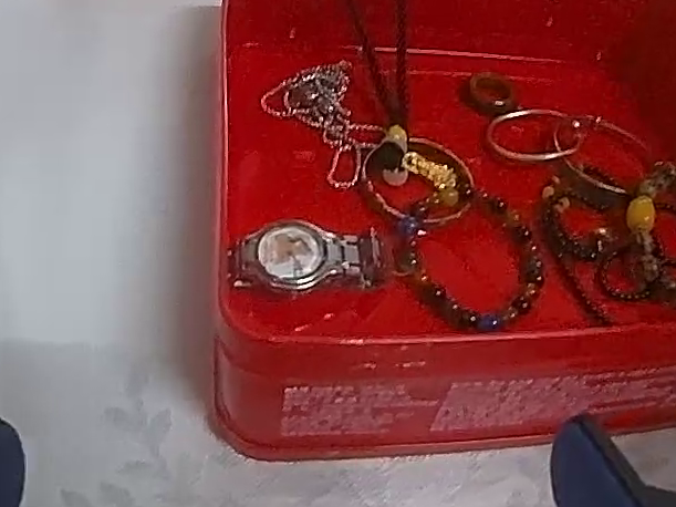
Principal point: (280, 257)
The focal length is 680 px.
Operator: Where would the watch be in the camera's coordinate system (x right, y down, z forward)? Give x, y, z in cm.
Robot: [0.0, 0.5, 23.9]
